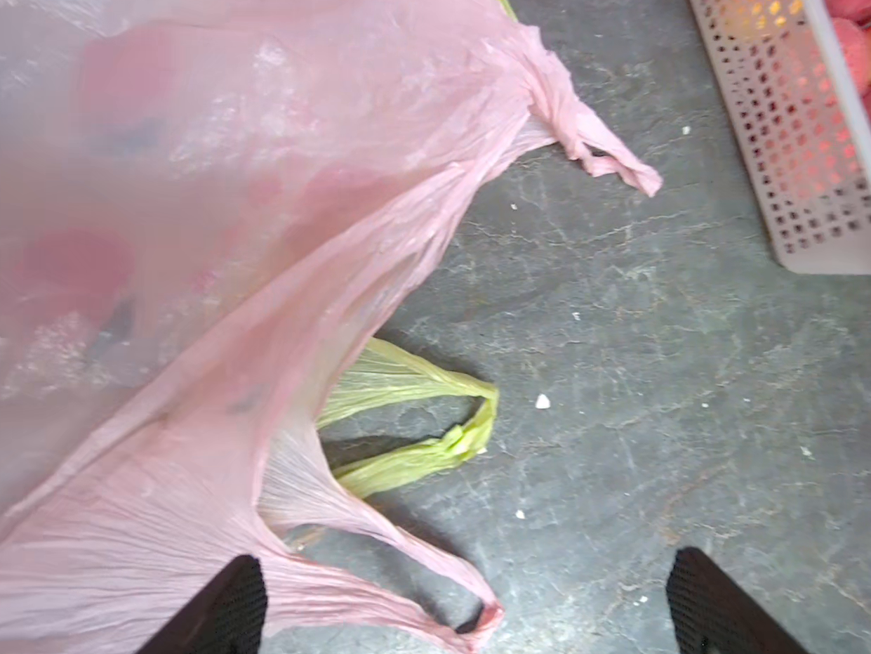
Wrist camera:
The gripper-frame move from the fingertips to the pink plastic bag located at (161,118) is 14.7 cm left, 6.1 cm up and 18.0 cm forward.
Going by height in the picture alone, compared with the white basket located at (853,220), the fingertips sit lower.
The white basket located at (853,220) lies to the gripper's right.
